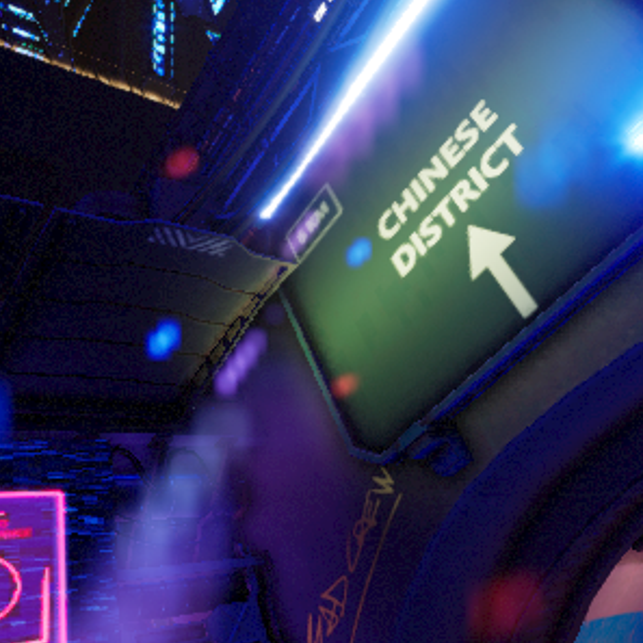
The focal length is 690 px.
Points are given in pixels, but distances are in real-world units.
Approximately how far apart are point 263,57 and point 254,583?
35.4m

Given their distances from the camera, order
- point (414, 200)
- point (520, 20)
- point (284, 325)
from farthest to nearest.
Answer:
point (284, 325)
point (414, 200)
point (520, 20)

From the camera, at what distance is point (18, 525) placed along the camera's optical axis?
1045 cm

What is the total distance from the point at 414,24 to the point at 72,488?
10.2 m

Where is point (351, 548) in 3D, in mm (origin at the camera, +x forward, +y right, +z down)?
(12566, 494, 4002)

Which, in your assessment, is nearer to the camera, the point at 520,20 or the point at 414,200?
the point at 520,20

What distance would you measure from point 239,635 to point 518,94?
10.3 metres

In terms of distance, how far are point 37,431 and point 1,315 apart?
98.9 inches

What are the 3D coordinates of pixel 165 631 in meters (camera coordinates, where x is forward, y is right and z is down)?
(12.03, -2.72, 5.30)

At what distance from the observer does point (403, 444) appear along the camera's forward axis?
10.9 m

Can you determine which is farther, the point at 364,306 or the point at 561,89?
the point at 364,306

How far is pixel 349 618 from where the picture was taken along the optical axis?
12413 mm

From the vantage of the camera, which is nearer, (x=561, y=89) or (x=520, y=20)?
(x=561, y=89)

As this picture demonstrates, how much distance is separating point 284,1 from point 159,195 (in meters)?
25.3

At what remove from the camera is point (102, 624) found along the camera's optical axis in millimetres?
10779

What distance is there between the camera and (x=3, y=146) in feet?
224

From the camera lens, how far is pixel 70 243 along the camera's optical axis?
925 cm

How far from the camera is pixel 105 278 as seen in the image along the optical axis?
10045 millimetres

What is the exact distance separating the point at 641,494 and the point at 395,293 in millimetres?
6132

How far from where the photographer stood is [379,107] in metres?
12.4

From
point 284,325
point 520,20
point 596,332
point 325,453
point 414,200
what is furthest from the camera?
point 284,325

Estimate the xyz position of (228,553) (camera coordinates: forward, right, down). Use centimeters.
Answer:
(1493, -203, 491)

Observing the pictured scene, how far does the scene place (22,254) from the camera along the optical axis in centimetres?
6998
